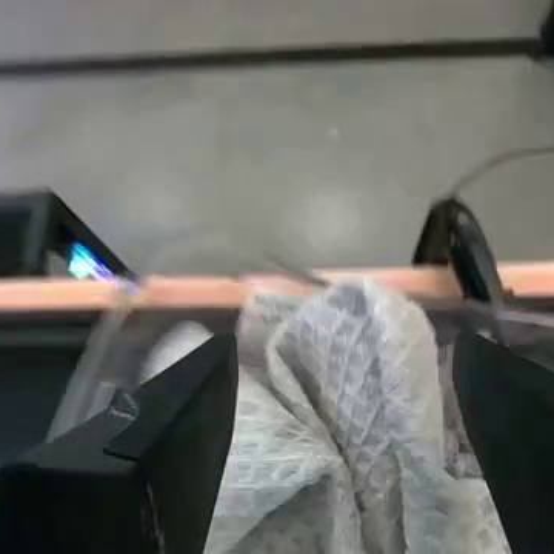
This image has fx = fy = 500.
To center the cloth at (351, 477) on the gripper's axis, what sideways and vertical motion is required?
Right: 0.1 centimetres / down: 5.0 centimetres
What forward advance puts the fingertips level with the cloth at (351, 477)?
2.1 centimetres
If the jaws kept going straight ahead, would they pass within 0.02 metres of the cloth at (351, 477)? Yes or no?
No
